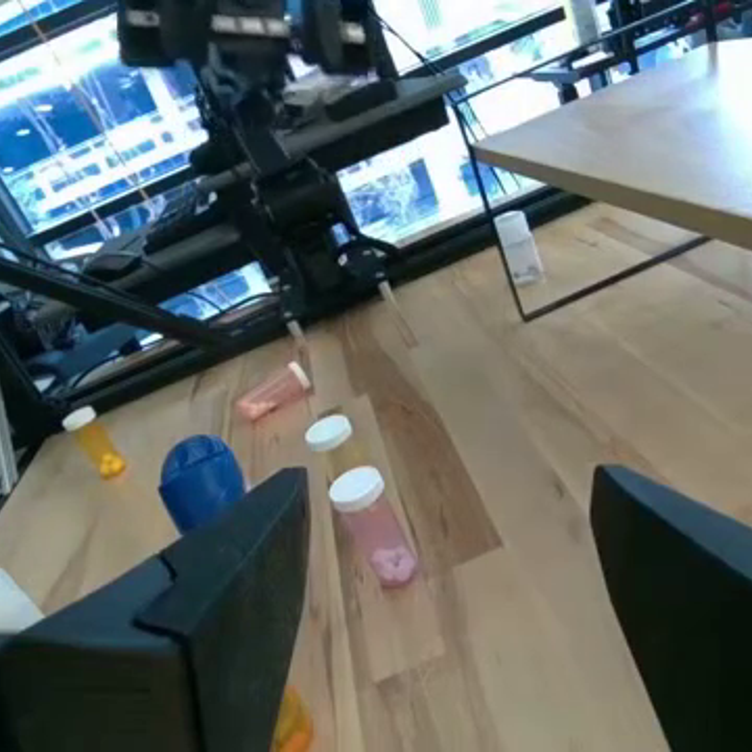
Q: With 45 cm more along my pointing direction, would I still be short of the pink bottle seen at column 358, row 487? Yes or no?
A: No
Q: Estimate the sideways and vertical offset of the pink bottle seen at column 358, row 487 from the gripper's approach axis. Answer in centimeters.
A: Left by 3.1 cm and down by 10.8 cm
